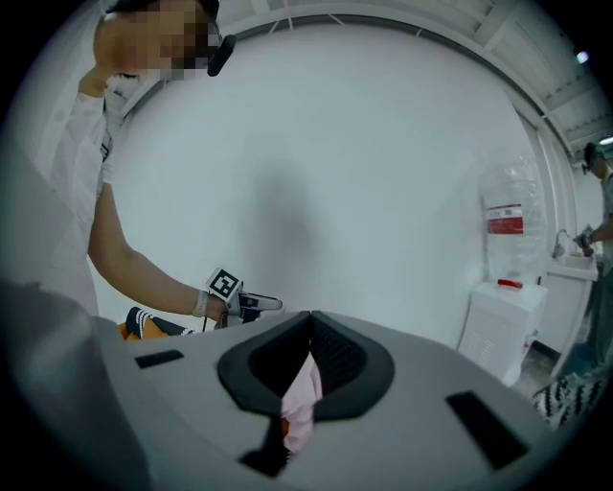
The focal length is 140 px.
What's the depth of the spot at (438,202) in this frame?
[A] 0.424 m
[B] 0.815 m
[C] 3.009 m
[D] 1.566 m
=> [A] 0.424 m
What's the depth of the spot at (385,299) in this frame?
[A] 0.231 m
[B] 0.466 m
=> [B] 0.466 m
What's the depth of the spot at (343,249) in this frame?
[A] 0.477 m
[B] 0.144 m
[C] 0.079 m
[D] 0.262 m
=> [A] 0.477 m
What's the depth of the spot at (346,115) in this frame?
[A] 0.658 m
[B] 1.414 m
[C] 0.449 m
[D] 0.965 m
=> [C] 0.449 m
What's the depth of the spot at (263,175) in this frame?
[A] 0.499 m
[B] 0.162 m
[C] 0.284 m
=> [A] 0.499 m
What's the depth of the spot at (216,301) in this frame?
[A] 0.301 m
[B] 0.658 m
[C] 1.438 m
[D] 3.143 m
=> [A] 0.301 m
